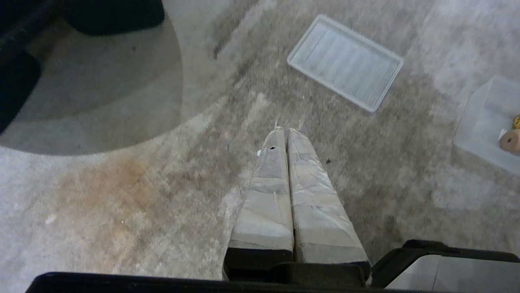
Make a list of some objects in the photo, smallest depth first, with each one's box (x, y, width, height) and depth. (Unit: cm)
clear plastic container: [453, 76, 67, 99]; 67.5 cm
clear plastic container: [287, 15, 116, 98]; 70.2 cm

